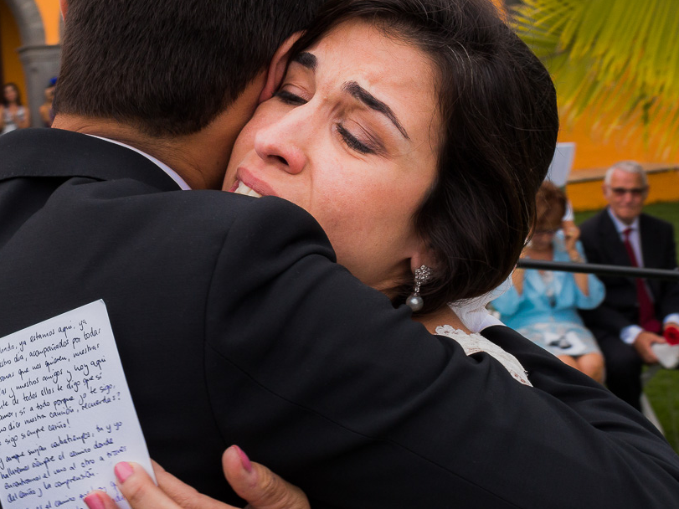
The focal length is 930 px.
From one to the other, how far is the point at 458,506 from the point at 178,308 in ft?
1.22

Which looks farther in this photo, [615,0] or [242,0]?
[615,0]

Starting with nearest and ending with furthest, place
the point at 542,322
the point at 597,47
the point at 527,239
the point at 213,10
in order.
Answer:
the point at 213,10 < the point at 527,239 < the point at 597,47 < the point at 542,322

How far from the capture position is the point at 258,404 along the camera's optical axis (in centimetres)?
100

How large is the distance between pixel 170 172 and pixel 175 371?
1.32ft

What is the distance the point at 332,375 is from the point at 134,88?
56cm

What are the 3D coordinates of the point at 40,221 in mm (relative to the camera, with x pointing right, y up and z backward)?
(-357, 40, -1129)

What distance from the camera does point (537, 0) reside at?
4517 millimetres

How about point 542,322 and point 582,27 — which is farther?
point 542,322

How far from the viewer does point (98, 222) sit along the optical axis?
1077mm

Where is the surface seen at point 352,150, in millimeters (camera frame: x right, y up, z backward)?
(18, 151, -1350)

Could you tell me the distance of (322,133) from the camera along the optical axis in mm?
1361

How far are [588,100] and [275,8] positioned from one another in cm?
317

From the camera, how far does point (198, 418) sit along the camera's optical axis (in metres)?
1.02

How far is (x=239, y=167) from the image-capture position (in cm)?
138

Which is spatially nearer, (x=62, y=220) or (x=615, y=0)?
(x=62, y=220)

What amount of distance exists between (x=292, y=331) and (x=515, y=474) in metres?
0.29

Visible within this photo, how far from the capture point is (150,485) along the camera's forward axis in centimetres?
102

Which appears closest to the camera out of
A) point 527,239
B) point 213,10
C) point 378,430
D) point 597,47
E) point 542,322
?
point 378,430

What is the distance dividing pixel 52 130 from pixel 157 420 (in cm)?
45

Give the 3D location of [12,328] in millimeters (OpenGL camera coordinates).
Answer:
(-371, -84, -1076)

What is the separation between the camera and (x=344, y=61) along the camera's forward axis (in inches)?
55.7

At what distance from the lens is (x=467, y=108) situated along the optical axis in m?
1.42
